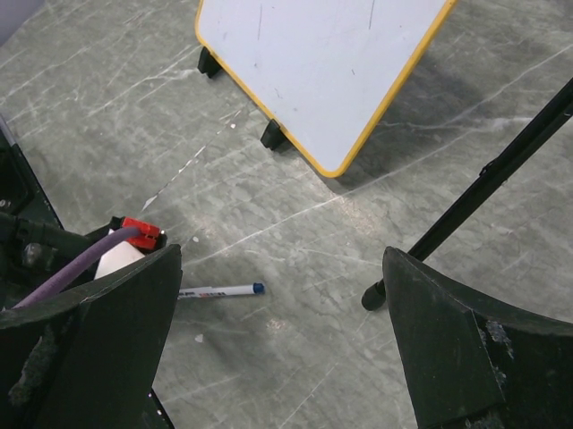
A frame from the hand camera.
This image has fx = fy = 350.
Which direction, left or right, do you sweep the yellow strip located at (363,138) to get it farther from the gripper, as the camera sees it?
right
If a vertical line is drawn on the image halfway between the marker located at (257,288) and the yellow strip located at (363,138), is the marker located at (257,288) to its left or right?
left
